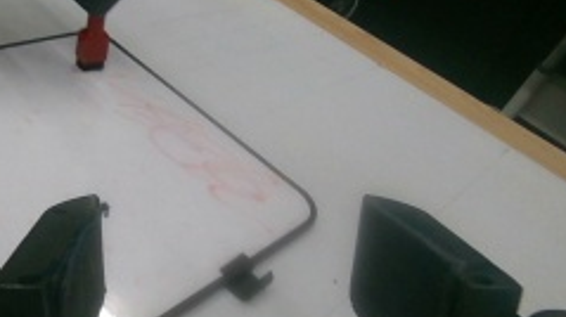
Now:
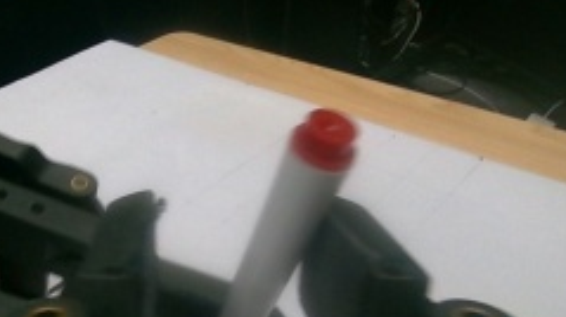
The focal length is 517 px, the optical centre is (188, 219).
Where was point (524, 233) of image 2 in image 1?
[393, 112]
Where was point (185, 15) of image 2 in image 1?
out of view
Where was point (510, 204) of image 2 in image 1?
[390, 95]
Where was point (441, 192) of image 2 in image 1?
[346, 75]
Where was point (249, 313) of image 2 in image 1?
moved
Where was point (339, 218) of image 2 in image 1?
on the gripper
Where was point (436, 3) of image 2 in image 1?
out of view
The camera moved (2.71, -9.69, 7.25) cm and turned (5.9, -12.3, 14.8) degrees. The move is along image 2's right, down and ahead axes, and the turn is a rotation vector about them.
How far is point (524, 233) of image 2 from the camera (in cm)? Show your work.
In image 1: (393, 112)
Lens distortion: small
With the camera's turn undone = (393, 112) rotated by (-5.9, 12.3, -14.8) degrees = (496, 90)
Shift in y = 90 − 233 = -143 px
Pixels from centre = 90 − 219 = -129 px
Depth = (focal length × move down − pixels from centre × move ahead) / shift = (517 × (-9.69) − (-129) × 7.25) / (-143) = (-5009.73 − (-935.25)) / (-143) = -4074.48 / (-143) = 28.5 cm
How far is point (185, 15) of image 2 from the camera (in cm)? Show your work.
In image 1: out of view, so can't triangulate
Estimated depth ≈ 137.0 cm
